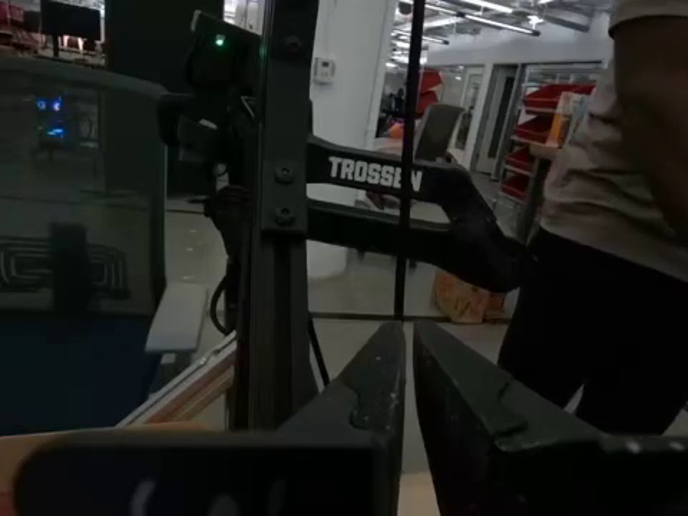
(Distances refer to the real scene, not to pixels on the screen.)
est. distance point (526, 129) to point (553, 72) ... 3.1 ft
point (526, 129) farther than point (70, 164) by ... 8.4 ft
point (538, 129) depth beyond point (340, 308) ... 2.4 ft
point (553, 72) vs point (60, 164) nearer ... point (60, 164)
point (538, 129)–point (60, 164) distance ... 10.5 ft
